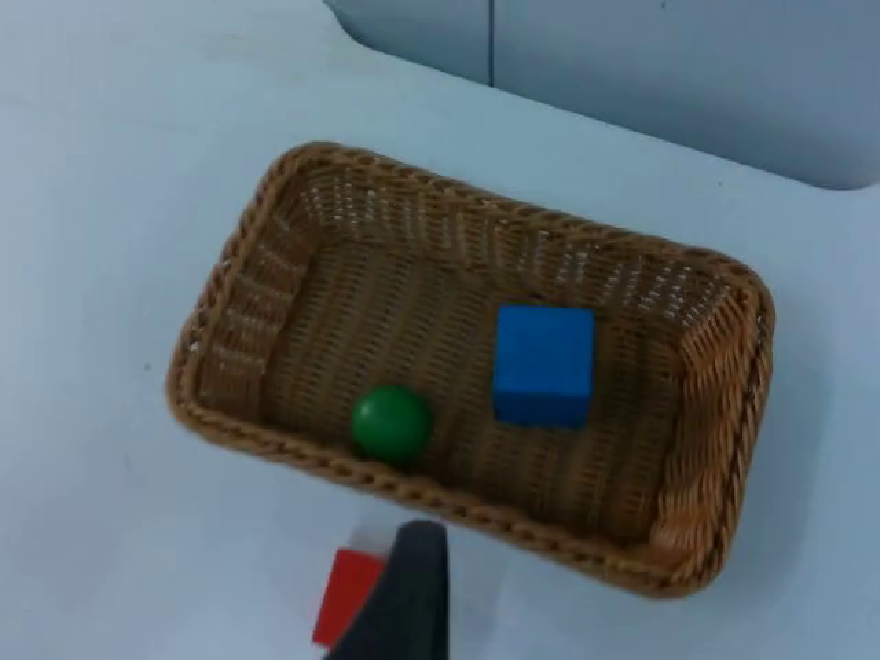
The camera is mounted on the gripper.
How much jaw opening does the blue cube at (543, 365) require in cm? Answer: 4.9 cm
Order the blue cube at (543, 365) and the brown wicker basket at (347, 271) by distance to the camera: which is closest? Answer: the blue cube
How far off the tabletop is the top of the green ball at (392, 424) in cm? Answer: 5.4 cm
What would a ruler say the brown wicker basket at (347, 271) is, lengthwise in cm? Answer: 29.3 cm
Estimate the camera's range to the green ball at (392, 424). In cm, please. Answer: 43.7 cm
